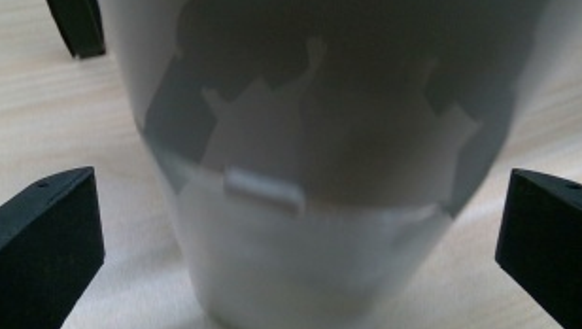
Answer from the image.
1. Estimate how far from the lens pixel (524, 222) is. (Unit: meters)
0.090m
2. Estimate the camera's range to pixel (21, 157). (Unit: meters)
0.182m
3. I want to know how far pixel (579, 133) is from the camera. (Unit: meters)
0.211m
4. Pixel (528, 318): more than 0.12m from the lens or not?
yes
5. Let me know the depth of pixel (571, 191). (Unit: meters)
0.084m
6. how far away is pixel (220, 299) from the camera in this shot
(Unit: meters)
0.154m
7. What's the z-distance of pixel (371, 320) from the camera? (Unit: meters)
0.152m
